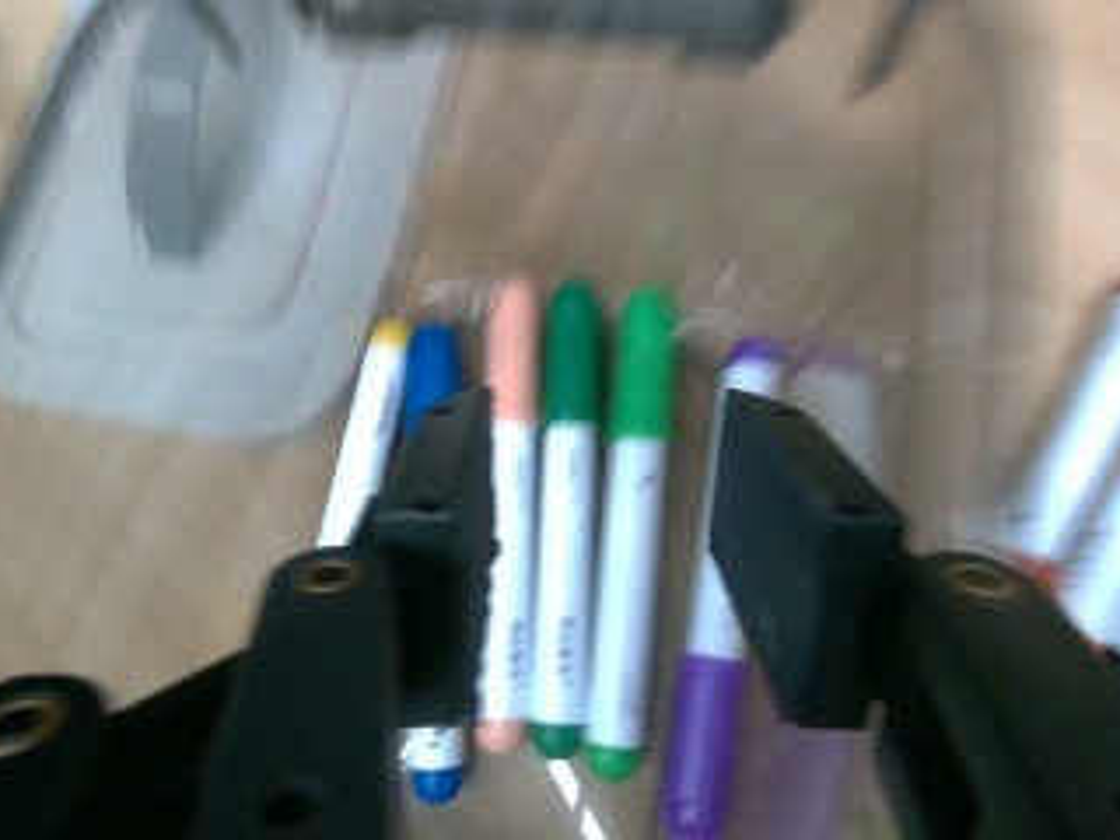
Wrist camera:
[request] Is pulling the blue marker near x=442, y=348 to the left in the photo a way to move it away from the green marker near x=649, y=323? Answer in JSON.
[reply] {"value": "yes"}
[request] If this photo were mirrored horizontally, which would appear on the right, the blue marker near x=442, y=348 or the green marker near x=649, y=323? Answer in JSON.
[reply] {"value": "the blue marker"}
